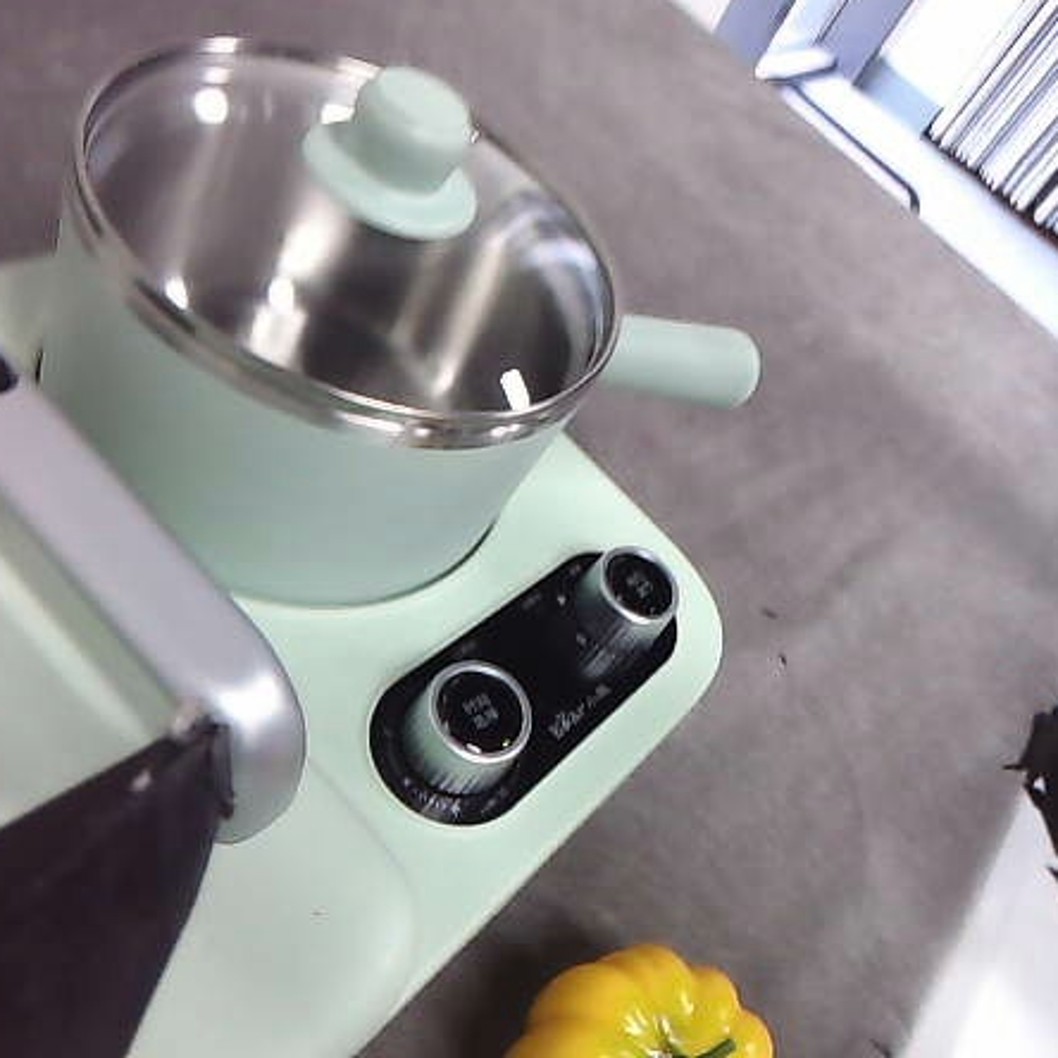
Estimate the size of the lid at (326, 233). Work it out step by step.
Actual span ≈ 15.0 cm
Edges: (77, 163), (613, 314)
Span in pixels = √((613 - 77)² + (314 - 163)²) = 557 px
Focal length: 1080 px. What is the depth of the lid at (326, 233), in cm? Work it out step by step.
Distance = focal length · actual span / span in pixels = 1080 · 15.0 / 557 = 29.1 cm
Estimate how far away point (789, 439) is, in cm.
60.8
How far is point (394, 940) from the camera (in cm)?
25.0
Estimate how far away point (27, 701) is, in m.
0.243
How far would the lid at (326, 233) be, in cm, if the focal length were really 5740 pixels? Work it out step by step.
Distance = focal length · actual span / span in pixels = 5740 · 15.0 / 557 = 154.6 cm
